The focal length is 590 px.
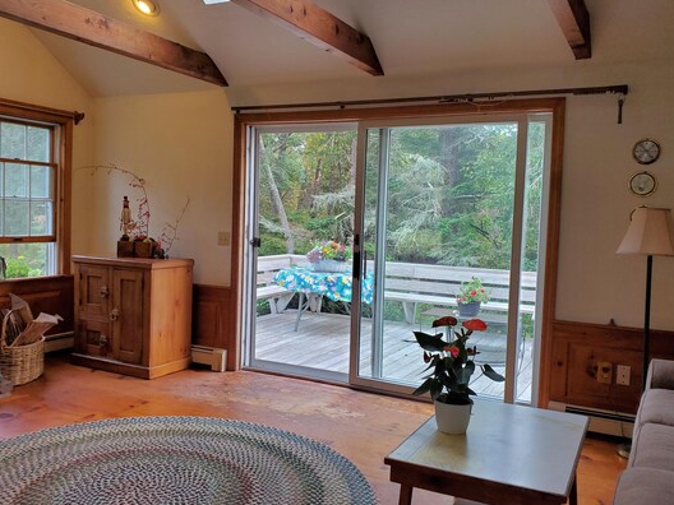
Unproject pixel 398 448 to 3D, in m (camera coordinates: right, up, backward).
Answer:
(0.22, -0.71, -2.15)

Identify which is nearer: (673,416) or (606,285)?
(673,416)

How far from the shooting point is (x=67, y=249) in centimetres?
526

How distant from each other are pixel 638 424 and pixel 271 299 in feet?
11.6

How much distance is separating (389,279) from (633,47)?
213 centimetres

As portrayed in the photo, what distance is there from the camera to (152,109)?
201 inches

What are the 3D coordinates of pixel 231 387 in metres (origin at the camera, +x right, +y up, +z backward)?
(-0.78, -0.99, -4.36)

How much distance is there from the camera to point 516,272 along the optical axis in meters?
3.82

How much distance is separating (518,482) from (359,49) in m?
2.85

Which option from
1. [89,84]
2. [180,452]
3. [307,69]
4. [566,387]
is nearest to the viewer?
[180,452]

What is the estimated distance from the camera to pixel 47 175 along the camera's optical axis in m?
5.16

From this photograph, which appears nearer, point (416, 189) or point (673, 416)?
point (673, 416)

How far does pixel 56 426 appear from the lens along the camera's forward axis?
3460 millimetres

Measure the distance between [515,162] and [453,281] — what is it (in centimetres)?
91

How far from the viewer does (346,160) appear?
467cm

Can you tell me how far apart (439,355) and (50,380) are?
3.31m

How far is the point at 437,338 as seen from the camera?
227 centimetres

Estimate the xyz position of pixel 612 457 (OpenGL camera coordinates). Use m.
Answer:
(1.53, -1.14, -3.29)

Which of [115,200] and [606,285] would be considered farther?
[115,200]

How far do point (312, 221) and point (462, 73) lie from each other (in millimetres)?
1731

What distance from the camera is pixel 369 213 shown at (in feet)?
14.2

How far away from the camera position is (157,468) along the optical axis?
9.52ft

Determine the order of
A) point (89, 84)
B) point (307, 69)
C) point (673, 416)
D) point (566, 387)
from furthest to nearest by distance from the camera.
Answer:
point (89, 84)
point (307, 69)
point (566, 387)
point (673, 416)
